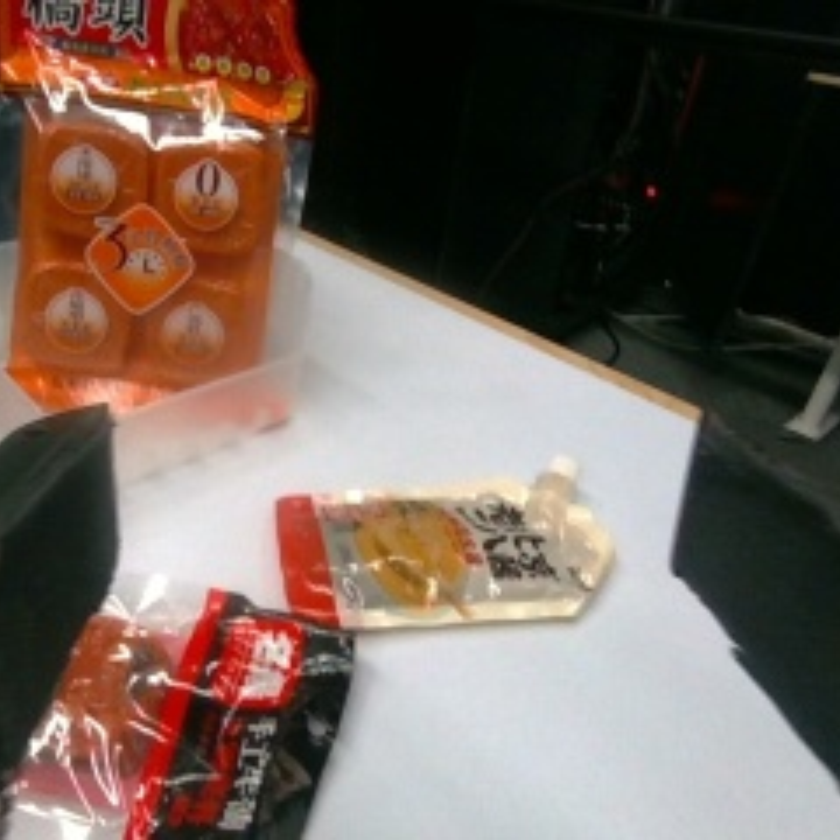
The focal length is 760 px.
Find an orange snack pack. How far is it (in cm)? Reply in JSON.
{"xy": [145, 229], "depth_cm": 43.1}
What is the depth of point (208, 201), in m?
0.43
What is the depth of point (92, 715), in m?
0.27
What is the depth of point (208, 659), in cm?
29.8
